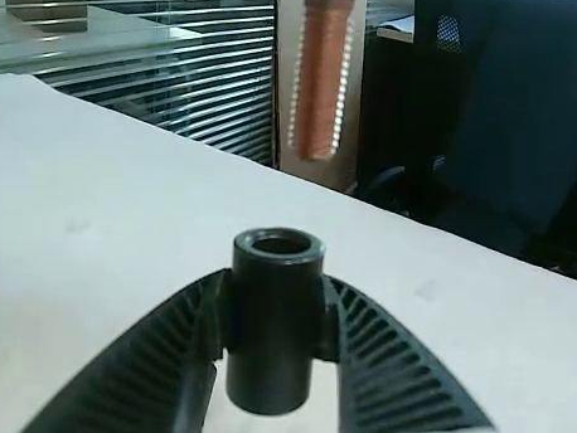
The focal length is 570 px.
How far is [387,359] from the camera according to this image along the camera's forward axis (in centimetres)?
10.1

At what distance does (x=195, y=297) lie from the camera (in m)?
0.121

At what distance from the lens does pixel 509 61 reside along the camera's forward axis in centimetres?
48.4

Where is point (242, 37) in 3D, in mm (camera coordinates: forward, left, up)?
(1152, 94, 368)

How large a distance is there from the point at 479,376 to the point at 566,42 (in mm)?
290

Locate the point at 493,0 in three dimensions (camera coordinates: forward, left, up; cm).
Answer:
(49.3, -18.0, 19.0)

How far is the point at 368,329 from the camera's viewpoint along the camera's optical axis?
4.37 inches

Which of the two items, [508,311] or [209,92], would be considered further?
[209,92]

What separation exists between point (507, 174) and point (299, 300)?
0.428 m

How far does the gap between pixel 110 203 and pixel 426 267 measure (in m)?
0.253

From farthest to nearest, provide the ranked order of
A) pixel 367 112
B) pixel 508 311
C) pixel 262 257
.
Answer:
pixel 367 112 > pixel 508 311 > pixel 262 257

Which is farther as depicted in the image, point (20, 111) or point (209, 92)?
point (209, 92)

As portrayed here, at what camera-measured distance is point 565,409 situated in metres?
0.319

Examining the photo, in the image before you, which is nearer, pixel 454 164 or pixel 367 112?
pixel 454 164

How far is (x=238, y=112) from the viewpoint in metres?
1.213

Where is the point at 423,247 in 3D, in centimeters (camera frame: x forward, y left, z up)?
(45.7, -10.9, -2.5)

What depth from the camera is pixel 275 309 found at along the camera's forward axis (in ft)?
0.403

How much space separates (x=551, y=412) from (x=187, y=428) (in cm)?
28.8

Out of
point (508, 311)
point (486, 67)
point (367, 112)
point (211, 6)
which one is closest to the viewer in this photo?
point (508, 311)

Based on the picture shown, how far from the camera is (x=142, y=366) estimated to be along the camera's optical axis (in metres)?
0.098

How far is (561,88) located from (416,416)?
45.3cm

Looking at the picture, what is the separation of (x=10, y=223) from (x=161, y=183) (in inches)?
5.07

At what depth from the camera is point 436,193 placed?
55.8 cm
